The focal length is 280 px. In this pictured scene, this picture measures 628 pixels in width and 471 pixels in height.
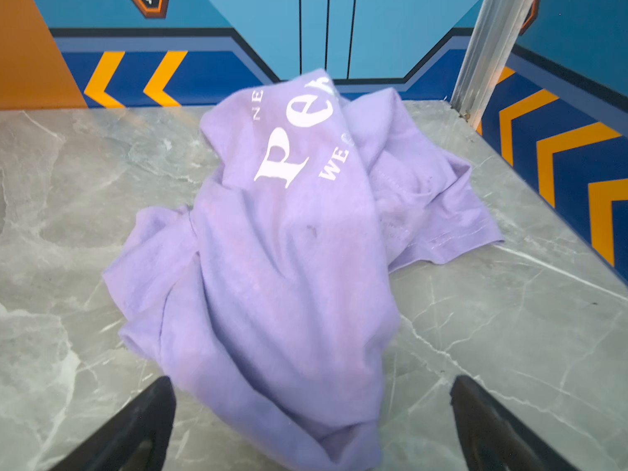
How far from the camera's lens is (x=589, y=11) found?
283mm

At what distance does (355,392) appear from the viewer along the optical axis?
13.4 cm

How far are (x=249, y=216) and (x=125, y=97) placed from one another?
39.8 cm

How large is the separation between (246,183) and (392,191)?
0.097 meters

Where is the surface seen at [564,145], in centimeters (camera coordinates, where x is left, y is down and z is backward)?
(-28.6, -9.7, -31.8)

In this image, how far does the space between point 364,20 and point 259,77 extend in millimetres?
167

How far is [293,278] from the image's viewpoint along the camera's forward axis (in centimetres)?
14.4

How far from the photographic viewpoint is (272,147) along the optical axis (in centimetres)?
18.7

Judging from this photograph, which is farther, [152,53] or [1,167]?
[152,53]

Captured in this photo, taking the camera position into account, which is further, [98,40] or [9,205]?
[98,40]

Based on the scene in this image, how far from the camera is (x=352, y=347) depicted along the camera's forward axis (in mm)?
139

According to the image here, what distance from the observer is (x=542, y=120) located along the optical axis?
34.4 centimetres

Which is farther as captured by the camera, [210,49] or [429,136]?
[210,49]

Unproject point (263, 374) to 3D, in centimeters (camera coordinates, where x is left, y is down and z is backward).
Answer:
(2.3, 6.0, -13.1)

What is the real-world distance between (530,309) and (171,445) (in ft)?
0.759

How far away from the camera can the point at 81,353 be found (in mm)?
167

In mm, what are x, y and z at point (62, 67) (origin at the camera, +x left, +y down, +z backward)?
(349, -219, -381)

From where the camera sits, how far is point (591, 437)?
14.6 centimetres

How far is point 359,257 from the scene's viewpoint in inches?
5.71

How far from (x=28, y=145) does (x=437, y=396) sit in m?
0.459

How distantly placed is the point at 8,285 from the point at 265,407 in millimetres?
212

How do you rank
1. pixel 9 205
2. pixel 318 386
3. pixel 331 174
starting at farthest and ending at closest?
pixel 9 205
pixel 331 174
pixel 318 386

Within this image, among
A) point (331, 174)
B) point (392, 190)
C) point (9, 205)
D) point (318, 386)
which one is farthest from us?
point (9, 205)
